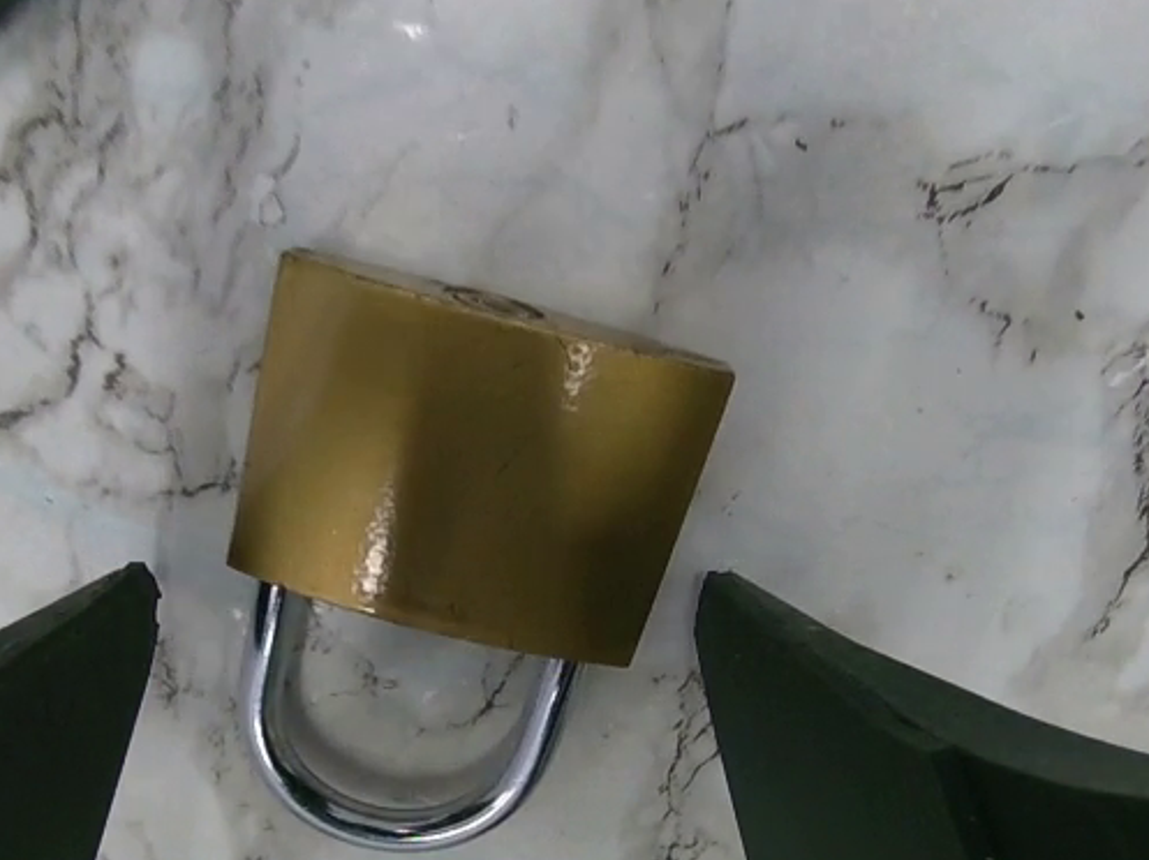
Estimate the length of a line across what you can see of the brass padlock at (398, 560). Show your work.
Actual span: about 6.4 cm
Endpoints: (239, 513), (640, 632)
Span in the image = sqrt((640 - 239)^2 + (632 - 513)^2) = 418 px
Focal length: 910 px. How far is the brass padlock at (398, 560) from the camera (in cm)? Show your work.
Depth = focal length * actual span / span in the image = 910 * 6.4 / 418 = 13.9 cm
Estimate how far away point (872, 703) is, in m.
0.089
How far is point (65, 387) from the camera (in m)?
0.147
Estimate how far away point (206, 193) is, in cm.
13.6
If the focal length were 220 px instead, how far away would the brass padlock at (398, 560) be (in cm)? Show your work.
Depth = focal length * actual span / span in the image = 220 * 6.4 / 418 = 3.4 cm
